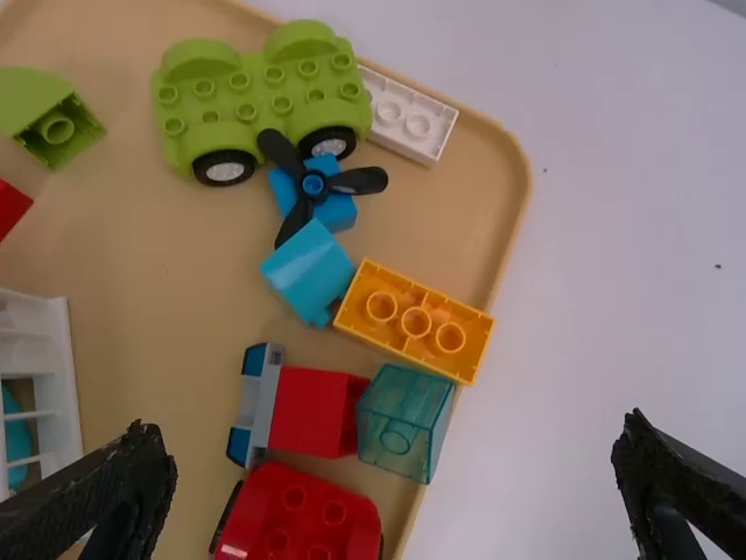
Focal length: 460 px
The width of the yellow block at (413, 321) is 3.1 centimeters.
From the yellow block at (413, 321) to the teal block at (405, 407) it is 3.8 centimeters.
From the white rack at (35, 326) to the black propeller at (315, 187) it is 12.7 centimeters.
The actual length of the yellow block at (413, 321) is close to 6.4 centimeters.
